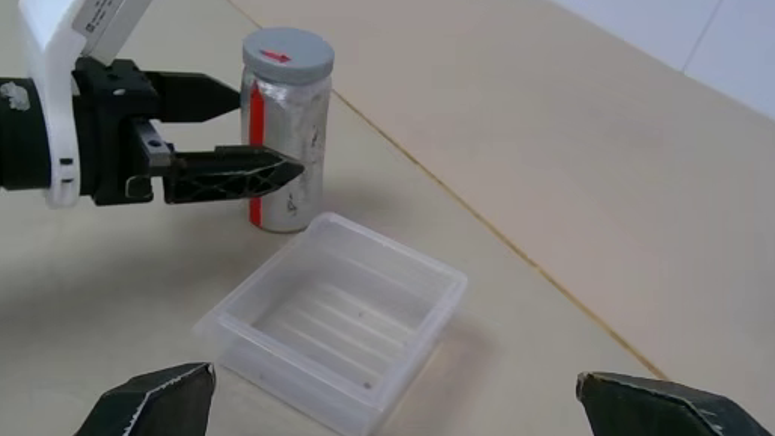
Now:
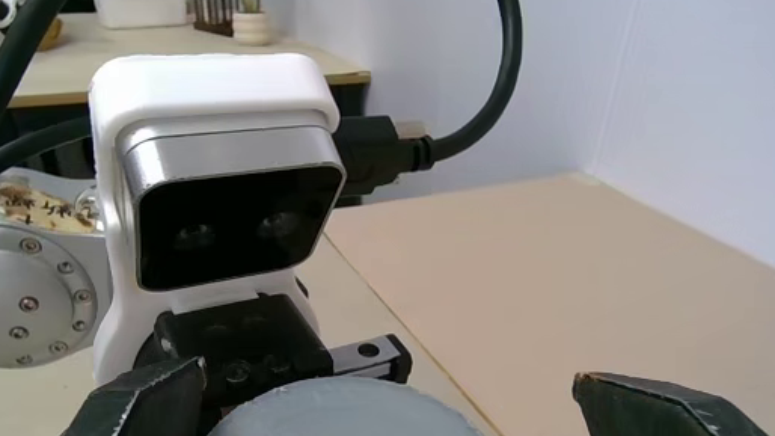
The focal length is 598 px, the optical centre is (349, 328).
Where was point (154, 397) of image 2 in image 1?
on the gripper
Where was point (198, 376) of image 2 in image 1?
on the gripper
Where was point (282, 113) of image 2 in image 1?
out of view
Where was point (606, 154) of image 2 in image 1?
out of view
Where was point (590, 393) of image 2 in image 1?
on the gripper
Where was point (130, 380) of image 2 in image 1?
on the gripper
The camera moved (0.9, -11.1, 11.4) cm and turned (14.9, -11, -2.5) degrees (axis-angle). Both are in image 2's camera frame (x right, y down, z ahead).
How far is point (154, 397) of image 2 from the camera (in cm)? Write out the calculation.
In image 1: it moves with the camera, so can't triangulate
Depth ~ 7.7 cm
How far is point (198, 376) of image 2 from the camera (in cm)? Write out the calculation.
In image 1: it moves with the camera, so can't triangulate
Depth ~ 9.3 cm
